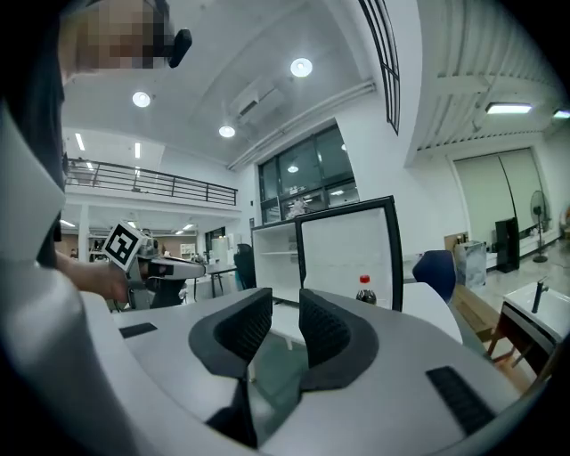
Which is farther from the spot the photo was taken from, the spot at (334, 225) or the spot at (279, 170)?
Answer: spot at (279, 170)
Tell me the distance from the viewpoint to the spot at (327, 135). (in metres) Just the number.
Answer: 3.77
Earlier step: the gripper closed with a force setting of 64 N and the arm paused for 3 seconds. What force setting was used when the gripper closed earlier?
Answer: The force setting was 64 N.
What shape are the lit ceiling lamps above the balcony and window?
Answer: They are round.
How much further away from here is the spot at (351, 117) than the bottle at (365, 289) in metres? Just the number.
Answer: 2.63
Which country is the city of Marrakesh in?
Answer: Marrakesh is in Morocco.
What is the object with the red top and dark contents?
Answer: It is a bottle with a red cap, holding a dark drink.
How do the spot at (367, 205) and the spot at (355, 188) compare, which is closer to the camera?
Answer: spot at (367, 205)
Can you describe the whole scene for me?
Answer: A gripper with dark ridged jaws is in front of the camera in a bright, white-walled indoor space with a high ceiling. There is a white cabinet-like unit with a black-edged panel ahead, a railed upper level on the left, and a tall window behind. A person is partly visible on the left, and there is a standing fan on the right.
